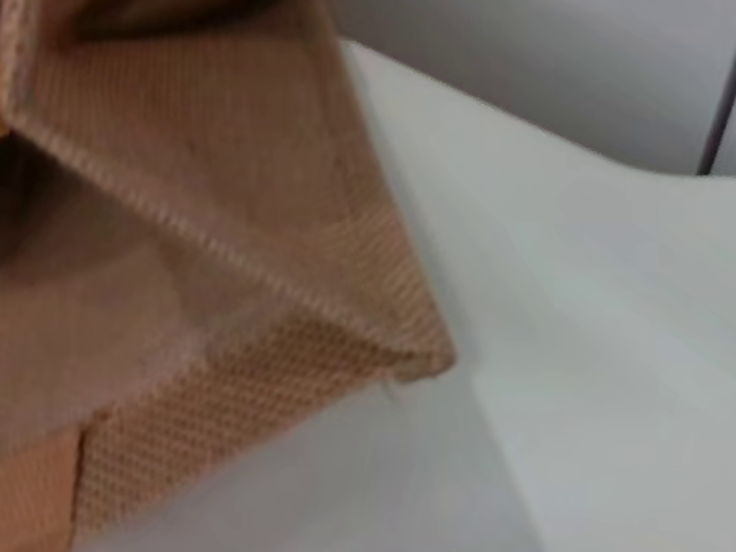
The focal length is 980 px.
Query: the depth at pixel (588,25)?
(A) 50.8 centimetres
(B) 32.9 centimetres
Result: (B) 32.9 centimetres
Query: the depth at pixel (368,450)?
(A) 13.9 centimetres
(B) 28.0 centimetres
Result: (B) 28.0 centimetres
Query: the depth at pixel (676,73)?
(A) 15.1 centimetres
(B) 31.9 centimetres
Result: (B) 31.9 centimetres
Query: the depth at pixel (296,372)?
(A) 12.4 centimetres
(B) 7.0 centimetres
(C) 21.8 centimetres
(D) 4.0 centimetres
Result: (C) 21.8 centimetres
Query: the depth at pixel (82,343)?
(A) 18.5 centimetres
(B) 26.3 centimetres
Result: (B) 26.3 centimetres
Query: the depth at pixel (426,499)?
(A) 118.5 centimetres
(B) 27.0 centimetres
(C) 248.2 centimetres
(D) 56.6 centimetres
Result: (B) 27.0 centimetres
